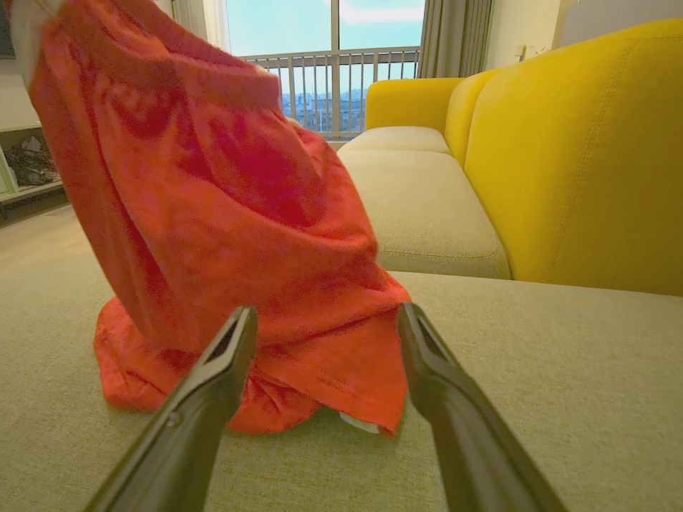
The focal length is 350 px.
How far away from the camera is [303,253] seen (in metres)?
0.213

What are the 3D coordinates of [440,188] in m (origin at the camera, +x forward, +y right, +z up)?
(0.956, 0.259, 0.175)

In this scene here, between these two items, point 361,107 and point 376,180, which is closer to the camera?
point 376,180

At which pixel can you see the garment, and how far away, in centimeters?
(206, 206), 19.7 centimeters

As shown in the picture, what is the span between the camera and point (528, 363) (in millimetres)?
288

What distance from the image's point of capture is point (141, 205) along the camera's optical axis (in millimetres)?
193

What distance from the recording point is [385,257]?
0.626m

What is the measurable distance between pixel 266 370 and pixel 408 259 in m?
0.452

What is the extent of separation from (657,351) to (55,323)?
1.896ft

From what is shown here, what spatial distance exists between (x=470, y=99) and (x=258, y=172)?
1616mm

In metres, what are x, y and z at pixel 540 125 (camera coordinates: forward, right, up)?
(0.629, 0.337, 0.221)

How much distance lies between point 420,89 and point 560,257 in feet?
7.953

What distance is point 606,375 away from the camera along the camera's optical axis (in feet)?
0.913

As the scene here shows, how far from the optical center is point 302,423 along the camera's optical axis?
0.231m

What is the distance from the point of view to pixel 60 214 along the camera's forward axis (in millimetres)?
2025

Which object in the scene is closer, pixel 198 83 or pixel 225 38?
pixel 198 83

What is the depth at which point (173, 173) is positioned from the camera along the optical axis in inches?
7.73

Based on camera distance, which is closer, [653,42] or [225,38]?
[653,42]
